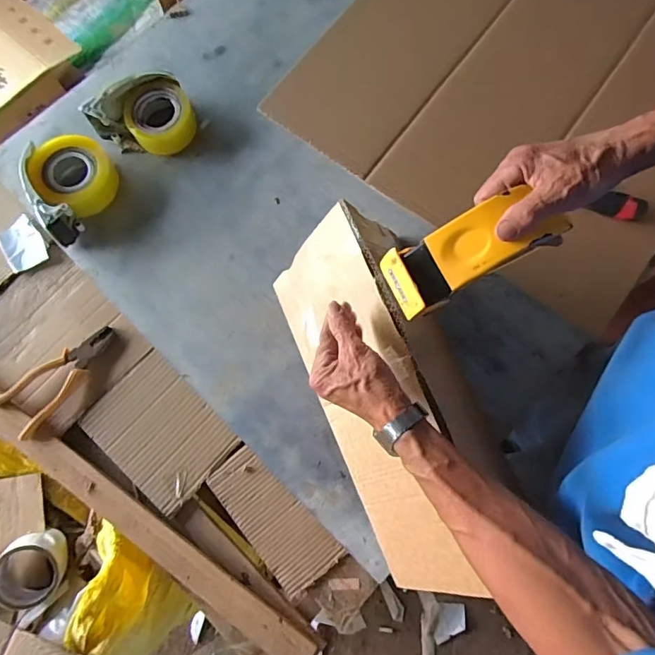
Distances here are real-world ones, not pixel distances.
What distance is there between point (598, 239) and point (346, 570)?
0.637 m

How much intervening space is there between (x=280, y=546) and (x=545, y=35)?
1053mm

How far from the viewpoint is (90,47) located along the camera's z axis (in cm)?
163.6

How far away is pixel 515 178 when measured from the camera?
0.412 m

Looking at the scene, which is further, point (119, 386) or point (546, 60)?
point (546, 60)

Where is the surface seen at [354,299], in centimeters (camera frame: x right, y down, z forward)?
(3.4, -3.5, 57.9)

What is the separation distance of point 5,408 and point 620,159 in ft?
2.625

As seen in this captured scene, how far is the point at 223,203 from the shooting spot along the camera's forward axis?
76.3 cm

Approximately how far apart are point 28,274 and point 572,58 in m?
1.102

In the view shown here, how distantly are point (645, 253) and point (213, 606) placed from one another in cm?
82.6

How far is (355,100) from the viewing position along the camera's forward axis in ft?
3.450

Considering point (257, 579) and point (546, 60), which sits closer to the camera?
point (257, 579)

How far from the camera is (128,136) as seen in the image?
77.9cm

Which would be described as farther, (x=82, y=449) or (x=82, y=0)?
(x=82, y=0)

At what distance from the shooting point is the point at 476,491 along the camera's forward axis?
0.383 metres

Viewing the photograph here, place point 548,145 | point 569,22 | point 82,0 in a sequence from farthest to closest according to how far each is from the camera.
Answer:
point 82,0, point 569,22, point 548,145

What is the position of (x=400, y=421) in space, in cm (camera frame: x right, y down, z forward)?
(6.7, 8.7, 42.5)

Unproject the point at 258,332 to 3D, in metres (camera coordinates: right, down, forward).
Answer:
(-0.106, 0.007, 0.713)

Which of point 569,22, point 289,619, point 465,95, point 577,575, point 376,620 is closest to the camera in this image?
point 577,575

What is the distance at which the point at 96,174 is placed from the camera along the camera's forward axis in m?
0.705

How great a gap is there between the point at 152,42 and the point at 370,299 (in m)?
0.643

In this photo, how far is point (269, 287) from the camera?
0.733 metres

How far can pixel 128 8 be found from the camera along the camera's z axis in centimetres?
169.1
